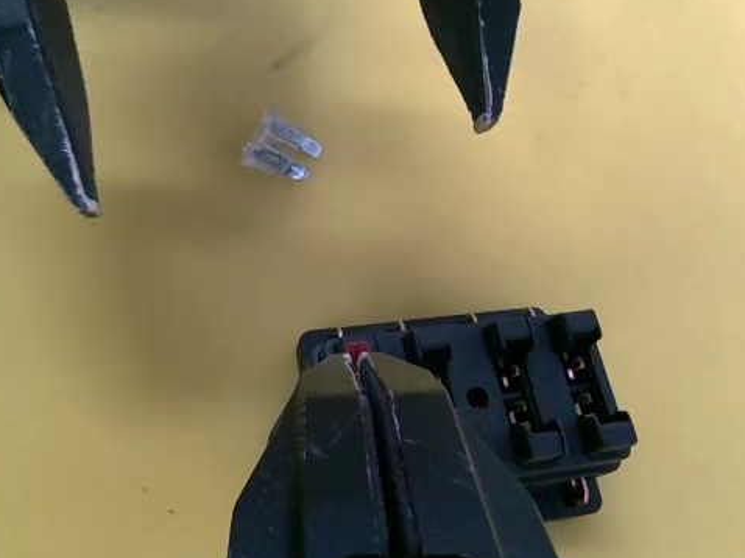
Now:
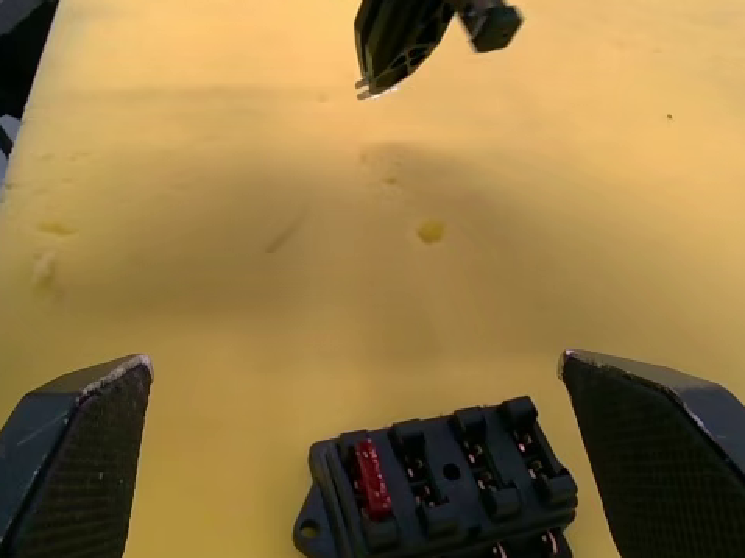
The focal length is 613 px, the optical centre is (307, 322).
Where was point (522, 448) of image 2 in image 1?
[571, 374]
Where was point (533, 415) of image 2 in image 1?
[595, 336]
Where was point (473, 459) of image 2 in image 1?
[506, 382]
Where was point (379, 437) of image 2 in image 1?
[391, 341]
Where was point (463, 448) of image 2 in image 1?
[497, 367]
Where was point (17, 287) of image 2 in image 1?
out of view
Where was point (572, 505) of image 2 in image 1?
[621, 456]
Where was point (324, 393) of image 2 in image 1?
[328, 268]
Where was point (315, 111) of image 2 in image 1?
out of view
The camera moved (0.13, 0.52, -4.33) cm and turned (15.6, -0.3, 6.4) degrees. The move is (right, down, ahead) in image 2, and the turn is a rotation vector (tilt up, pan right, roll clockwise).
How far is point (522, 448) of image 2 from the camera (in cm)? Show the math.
In image 1: (571, 374)
Lens distortion: small
Without the rotation = (571, 374) rotated by (-15.6, 0.3, -6.4) degrees = (604, 518)
Shift in x = 604 - 522 = 82 px
Pixels from centre = 604 - 307 = 297 px
Depth = (focal length · move right - pixels from centre · move ahead) / shift = (613 · 0.13 - 297 · (-4.33)) / 82 = (79.69 - (-1286.01)) / 82 = 1365.7 / 82 = 16.7 cm
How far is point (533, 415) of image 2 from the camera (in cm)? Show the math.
In image 1: (595, 336)
Lens distortion: small
Without the rotation = (595, 336) rotated by (-15.6, 0.3, -6.4) degrees = (619, 474)
Shift in x = 619 - 533 = 86 px
Pixels from centre = 619 - 307 = 312 px
Depth = (focal length · move right - pixels from centre · move ahead) / shift = (613 · 0.13 - 312 · (-4.33)) / 86 = (79.69 - (-1350.96)) / 86 = 1430.65 / 86 = 16.6 cm
